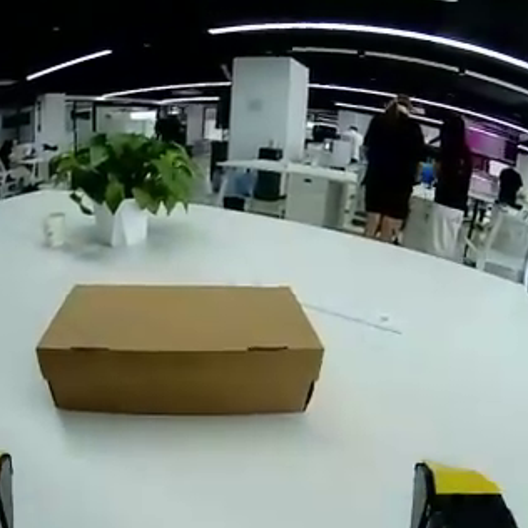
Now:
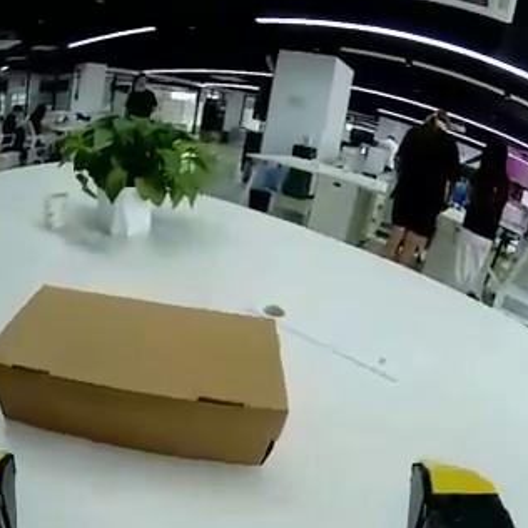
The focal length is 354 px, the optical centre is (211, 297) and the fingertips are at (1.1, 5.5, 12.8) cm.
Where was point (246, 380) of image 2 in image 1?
[280, 330]
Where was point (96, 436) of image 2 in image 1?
[148, 410]
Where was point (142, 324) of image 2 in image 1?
[178, 302]
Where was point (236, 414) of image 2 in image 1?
[281, 359]
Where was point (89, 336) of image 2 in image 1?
[135, 317]
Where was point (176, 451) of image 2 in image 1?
[225, 410]
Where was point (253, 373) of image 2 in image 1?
[284, 325]
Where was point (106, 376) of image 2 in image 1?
[161, 345]
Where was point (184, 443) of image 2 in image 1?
[233, 400]
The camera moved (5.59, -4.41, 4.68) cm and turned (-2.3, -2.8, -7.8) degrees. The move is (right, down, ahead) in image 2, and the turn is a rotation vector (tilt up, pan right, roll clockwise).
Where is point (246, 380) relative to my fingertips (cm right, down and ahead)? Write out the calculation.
Same point in image 1: (280, 330)
Lens distortion: small
Without the rotation = (280, 330) rotated by (2.3, 2.8, 7.8) degrees = (294, 326)
Disparity in y = 326 − 380 = -54 px
Pixels from centre = 326 − 297 = 29 px
Depth = (focal length × move down − pixels from centre × move ahead) ÷ disparity = (354 × (-4.41) − 29 × 4.68) ÷ (-54) = (-1561.14 − 135.72) ÷ (-54) = -1696.86 ÷ (-54) = 31.4 cm
Right of the camera = (x − centre x) × depth ÷ focal length = (246 − 211) × 31.4 ÷ 354 = 3.1 cm
Down from the camera = (y − centre y) × depth ÷ focal length = (380 − 297) × 31.4 ÷ 354 = 7.4 cm
Offset = (right, down, depth) − fingertips = (3.1, 7.4, 31.4) − (1.1, 5.5, 12.8) = (2.0, 1.9, 18.6) cm
Is that point where the fingertips would close? no
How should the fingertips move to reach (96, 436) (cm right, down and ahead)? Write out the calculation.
Same point in image 1: (148, 410)
Lens distortion: too large to triangulate
Depth by eye ≈ 33.2 cm
Right of the camera ≈ -11.9 cm
Down from the camera ≈ 14.4 cm
Offset = (right, down, depth) − fingertips = (-11.9, 14.4, 33.2) − (1.1, 5.5, 12.8) = (-13.0, 8.9, 20.4) cm
Is that point where the fingertips would close? no
